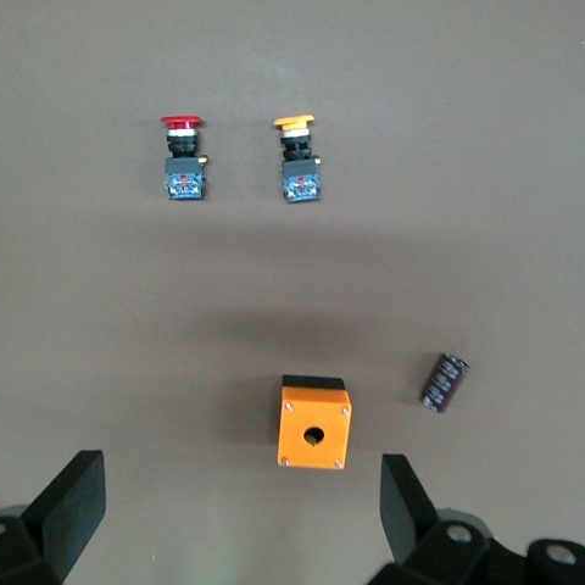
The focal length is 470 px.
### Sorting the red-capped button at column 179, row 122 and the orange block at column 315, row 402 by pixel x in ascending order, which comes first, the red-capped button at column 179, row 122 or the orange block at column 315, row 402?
the red-capped button

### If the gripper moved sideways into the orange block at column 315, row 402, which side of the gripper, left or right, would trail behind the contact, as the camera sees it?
left

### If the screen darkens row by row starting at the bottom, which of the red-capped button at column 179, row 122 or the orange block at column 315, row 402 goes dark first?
the orange block

